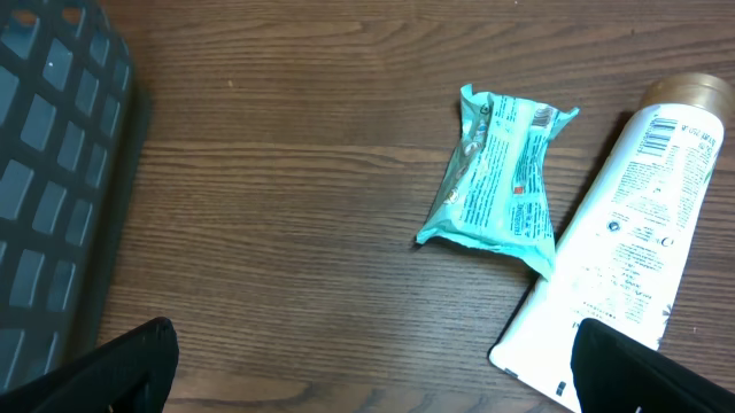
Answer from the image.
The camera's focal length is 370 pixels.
Alignment to the grey plastic basket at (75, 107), two components please: lateral and vertical. [meters] Reply in plain English.

0.162 m left and 0.033 m up, then it's aligned.

Right or left: which way to slide the gripper toward the teal packet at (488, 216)? Reply in plain English.

Confirmed: right.

Suppose you drive the end effector forward by 0.09 m. Would you still come up short of the teal packet?

Yes

At what distance from the camera does the grey plastic basket appear? [meters] Reply in plain English.

Approximately 0.204 m.

